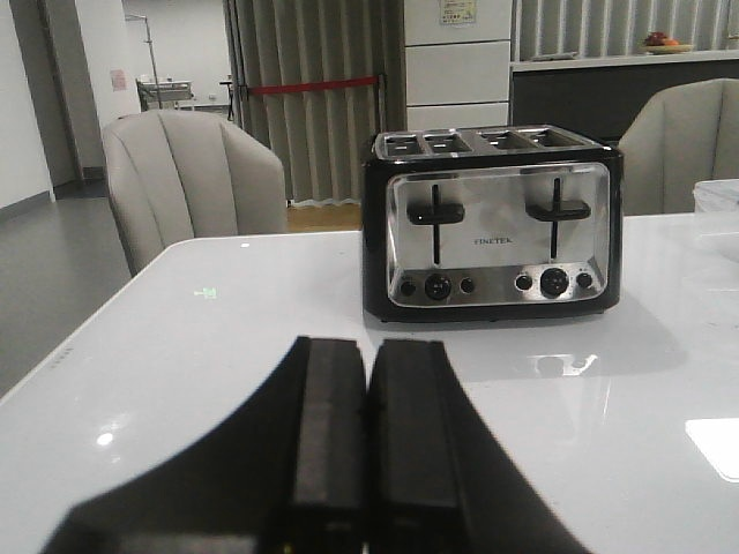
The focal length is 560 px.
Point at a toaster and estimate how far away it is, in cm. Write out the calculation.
Position in the image: (495, 223)
Endpoints: (363, 225), (622, 222)
Apparent size = sqrt((622 - 363)^2 + (225 - 222)^2) = 259 px
Actual size ≈ 25.0 cm
Distance = focal length * actual size / apparent size = 560 * 25.0 / 259 = 54.1 cm
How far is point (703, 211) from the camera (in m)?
0.789
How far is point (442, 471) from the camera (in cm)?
7.7
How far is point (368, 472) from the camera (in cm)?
7.9
